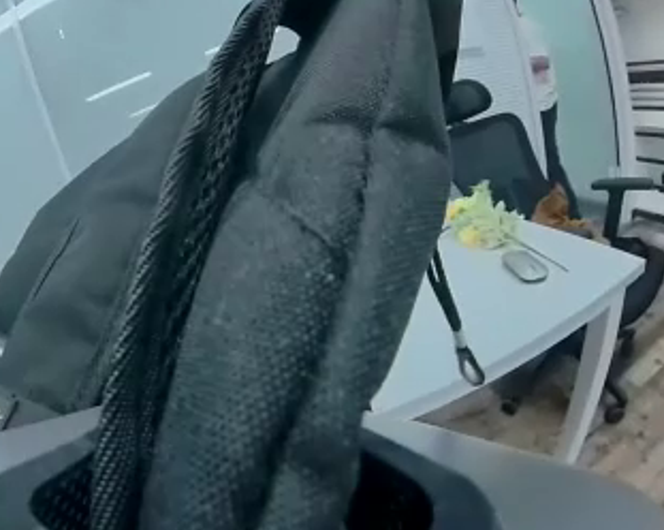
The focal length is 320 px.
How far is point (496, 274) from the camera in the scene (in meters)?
0.644

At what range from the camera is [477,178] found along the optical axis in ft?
4.011

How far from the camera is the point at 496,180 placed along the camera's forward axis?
4.064 ft

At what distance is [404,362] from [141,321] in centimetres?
47.0

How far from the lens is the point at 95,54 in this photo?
85.7 centimetres

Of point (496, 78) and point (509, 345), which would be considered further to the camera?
point (496, 78)

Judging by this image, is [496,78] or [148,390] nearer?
[148,390]

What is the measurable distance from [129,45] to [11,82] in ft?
1.776

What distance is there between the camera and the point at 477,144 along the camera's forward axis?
125.9 centimetres

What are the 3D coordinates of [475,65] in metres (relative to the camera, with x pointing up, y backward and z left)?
(0.902, -1.388, -0.718)

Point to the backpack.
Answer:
[293,238]

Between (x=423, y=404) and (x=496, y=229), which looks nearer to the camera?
(x=423, y=404)

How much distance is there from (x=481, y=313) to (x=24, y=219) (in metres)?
1.595

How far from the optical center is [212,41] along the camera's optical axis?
3.284 ft

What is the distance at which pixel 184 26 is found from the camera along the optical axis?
0.945 m

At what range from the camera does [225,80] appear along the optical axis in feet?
0.246

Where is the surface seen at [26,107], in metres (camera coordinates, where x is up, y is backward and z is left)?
(0.639, -0.814, 1.170)

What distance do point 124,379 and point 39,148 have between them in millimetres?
1459
